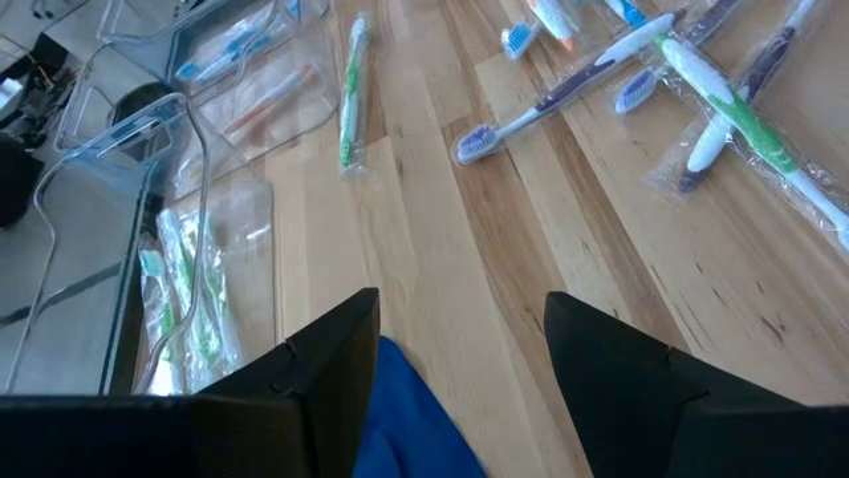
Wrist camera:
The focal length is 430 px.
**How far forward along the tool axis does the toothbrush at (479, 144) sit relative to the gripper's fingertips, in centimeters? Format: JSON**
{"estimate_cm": 22.0}

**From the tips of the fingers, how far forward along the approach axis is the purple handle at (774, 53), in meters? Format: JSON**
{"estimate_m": 0.178}

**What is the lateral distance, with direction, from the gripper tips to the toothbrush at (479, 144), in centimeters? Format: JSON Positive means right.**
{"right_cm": 2.7}

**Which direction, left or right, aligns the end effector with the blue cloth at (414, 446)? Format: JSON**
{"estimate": "left"}

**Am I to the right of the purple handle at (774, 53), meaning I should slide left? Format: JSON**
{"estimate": false}

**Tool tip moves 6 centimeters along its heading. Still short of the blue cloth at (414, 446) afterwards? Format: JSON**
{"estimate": true}

